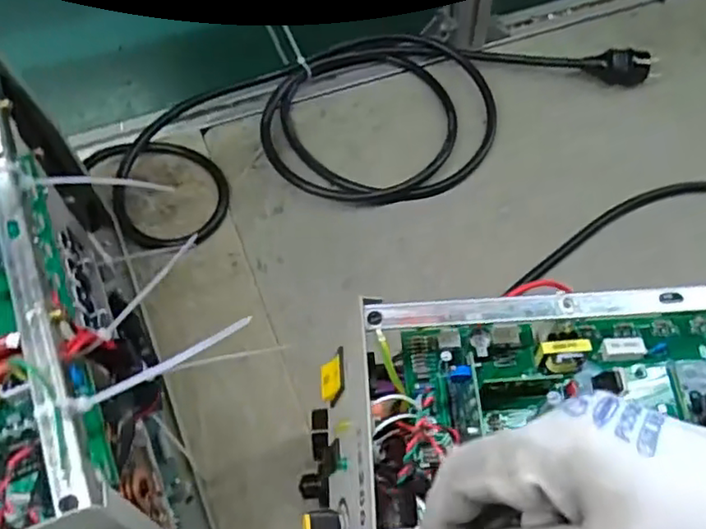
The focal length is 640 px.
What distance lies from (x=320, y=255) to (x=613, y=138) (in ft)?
1.14

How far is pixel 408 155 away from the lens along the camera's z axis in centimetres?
67.9

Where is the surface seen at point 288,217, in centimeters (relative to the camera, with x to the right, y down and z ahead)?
(-6.4, -4.7, 64.9)

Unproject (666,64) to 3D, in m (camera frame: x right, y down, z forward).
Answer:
(0.366, -0.233, 0.730)

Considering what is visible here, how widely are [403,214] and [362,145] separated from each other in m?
0.10

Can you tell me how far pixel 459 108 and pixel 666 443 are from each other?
1.804 ft

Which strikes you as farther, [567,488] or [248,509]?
[248,509]

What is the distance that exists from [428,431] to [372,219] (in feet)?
1.24

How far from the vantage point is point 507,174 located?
67.2 centimetres

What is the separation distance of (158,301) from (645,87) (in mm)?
572

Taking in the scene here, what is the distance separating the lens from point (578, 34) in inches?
30.58

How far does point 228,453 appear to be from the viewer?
1.741 ft

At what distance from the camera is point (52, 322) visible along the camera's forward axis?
0.34m

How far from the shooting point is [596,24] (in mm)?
786

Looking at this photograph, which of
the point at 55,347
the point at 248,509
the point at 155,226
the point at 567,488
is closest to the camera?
the point at 567,488

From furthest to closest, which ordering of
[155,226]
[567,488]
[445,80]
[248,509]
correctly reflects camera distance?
[445,80] → [155,226] → [248,509] → [567,488]

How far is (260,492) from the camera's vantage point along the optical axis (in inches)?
20.38

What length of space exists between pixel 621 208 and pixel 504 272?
0.436ft

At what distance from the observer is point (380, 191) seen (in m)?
0.66

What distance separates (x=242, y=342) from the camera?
1.894 ft

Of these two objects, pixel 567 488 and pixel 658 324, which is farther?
pixel 658 324

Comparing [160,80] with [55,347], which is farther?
[160,80]

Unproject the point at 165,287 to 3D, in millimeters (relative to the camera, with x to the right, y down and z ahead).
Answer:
(-172, 22, 607)
